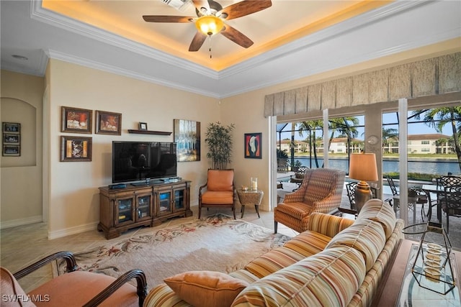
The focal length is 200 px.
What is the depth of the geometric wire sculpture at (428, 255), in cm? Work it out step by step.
Edges: (425, 222), (440, 294)
Real span ≈ 39.8 cm
Apparent span = √((440 - 425)² + (294 - 222)²) = 74 px
Distance = focal length · real span / apparent span = 200 · 39.8 / 74 = 107.6 cm
